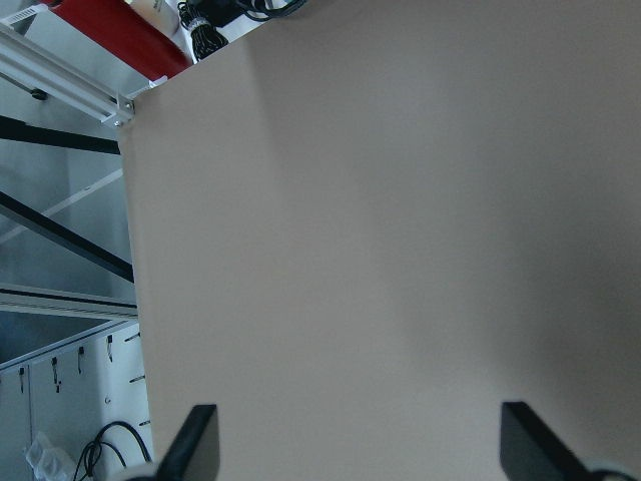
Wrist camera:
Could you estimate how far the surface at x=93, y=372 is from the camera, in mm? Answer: about 1482 millimetres
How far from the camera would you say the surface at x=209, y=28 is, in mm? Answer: about 599 millimetres
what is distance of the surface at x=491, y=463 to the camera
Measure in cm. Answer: about 34.9 centimetres
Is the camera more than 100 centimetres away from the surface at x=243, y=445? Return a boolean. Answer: false
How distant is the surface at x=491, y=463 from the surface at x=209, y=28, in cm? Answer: about 57.5 centimetres
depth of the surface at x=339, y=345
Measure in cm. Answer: about 42.3 centimetres
